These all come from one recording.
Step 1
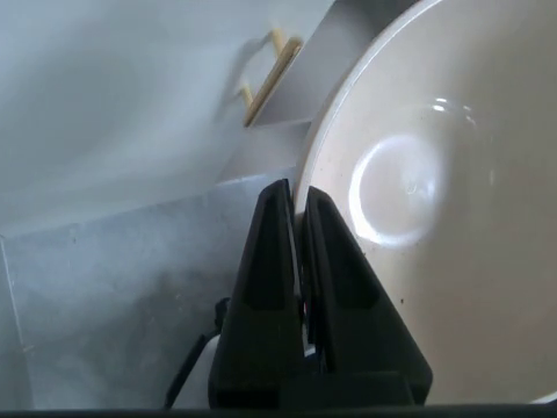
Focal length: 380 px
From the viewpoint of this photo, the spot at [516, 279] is 16.2 cm away.
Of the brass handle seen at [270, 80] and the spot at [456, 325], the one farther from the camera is the brass handle seen at [270, 80].
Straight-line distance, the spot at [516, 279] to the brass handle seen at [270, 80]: 23.7 cm.
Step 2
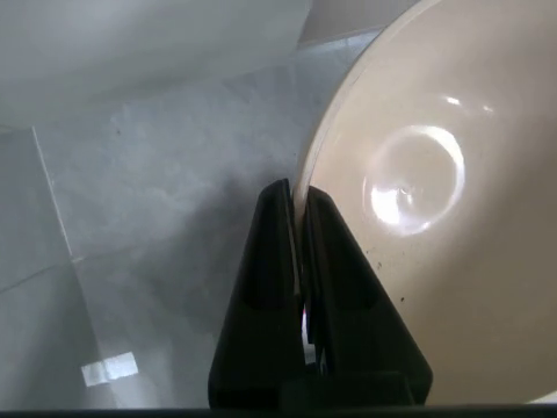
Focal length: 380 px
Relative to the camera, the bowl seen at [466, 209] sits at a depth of 16.4 cm.
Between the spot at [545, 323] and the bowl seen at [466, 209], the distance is 5.2 cm.
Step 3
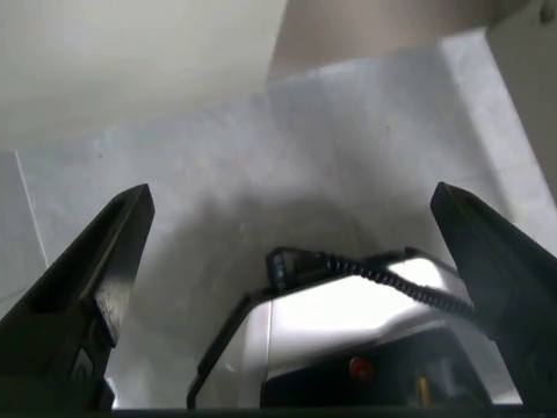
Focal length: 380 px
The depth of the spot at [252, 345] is 45.7 cm.
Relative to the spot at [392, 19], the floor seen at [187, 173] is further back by 10.6 cm.
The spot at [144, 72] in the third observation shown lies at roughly 37.7 cm from the camera.
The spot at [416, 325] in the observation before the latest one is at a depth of 15.3 cm.
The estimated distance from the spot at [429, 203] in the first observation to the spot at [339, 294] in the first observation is 10.9 cm.
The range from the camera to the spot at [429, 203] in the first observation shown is 17.3 cm.
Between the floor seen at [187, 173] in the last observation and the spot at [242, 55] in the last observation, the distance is 28.2 cm.
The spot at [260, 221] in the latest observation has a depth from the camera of 66.7 cm.
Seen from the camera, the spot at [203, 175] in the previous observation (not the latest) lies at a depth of 62.5 cm.
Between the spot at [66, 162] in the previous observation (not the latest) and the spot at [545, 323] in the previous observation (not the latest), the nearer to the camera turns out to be the spot at [545, 323] in the previous observation (not the latest).
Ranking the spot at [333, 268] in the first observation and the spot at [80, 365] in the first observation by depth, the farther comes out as the spot at [80, 365] in the first observation.
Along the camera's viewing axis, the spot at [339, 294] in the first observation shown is 8.0 cm out.
